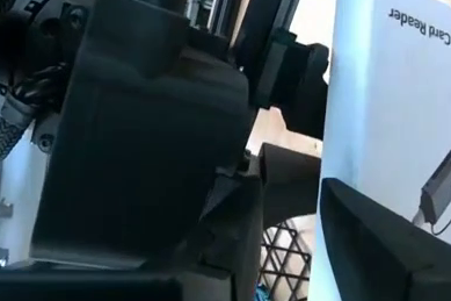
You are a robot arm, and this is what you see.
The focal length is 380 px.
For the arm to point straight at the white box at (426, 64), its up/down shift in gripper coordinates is 0.032 meters up.
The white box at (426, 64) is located 0.064 meters from the end effector's fingertips.
